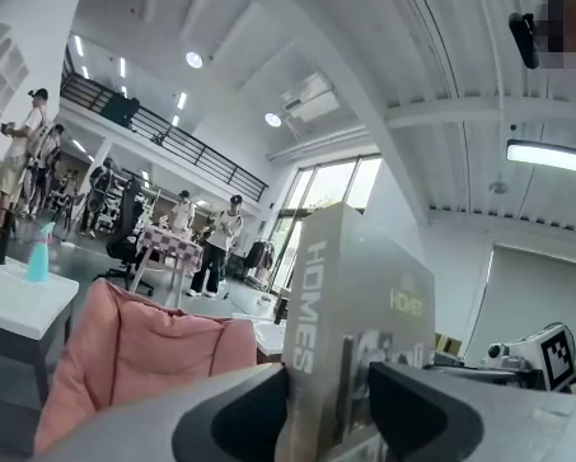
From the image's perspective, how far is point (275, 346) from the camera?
78.6 centimetres

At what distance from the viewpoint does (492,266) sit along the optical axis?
173.3cm

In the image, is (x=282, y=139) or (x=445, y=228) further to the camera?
(x=282, y=139)

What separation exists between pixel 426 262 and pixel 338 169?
375.9 cm

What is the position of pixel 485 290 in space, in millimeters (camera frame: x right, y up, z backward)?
(2714, -710, -1689)

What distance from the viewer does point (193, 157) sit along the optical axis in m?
5.95

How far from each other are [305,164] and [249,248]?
3368 mm

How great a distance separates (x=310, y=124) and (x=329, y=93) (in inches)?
58.61

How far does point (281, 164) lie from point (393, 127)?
243.94 inches

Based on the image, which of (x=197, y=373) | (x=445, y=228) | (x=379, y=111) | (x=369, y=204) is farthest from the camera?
(x=369, y=204)

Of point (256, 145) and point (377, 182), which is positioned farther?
point (256, 145)

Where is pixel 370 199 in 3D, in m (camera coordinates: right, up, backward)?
(1.709, 0.722, -3.812)

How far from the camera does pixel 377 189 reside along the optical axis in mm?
3796

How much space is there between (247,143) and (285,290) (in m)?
5.48

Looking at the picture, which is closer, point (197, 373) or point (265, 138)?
point (197, 373)

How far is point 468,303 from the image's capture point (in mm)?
1744

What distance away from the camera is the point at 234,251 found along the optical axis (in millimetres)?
6358

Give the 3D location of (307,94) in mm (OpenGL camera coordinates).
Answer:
(340, 3397, -4414)

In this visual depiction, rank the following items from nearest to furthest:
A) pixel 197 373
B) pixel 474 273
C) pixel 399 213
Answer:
pixel 197 373 → pixel 474 273 → pixel 399 213

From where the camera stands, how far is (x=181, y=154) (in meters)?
5.76

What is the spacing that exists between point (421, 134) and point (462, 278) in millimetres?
2036

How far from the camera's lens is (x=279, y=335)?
95.6cm

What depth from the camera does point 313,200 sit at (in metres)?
5.59
